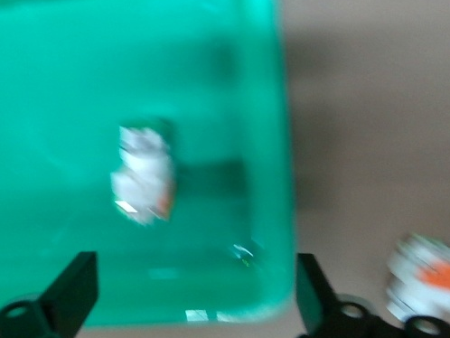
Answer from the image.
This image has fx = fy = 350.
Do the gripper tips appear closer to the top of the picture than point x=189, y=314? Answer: Yes.
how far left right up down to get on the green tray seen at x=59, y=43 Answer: Centering the claw on the green tray means moving it 9.5 cm left and 11.2 cm up.
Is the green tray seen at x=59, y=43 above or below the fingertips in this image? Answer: In the image, the green tray seen at x=59, y=43 is above the fingertips.
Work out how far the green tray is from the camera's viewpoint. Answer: The green tray sits 22.8 cm from the camera.
